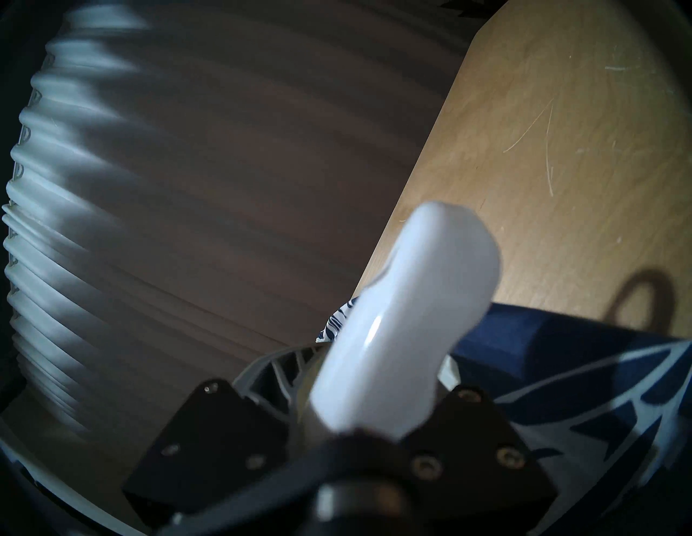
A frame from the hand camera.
Find the distance between the surface at (142,119) and the camera. Tell me briefly.
The z-distance from the camera to the surface at (142,119) is 970mm.
Is the surface at (497,129) out past 400mm from the camera? Yes or no?
no
Determine whether the surface at (531,111) is located at a distance greater than 70mm from the camera. Yes or no?
yes
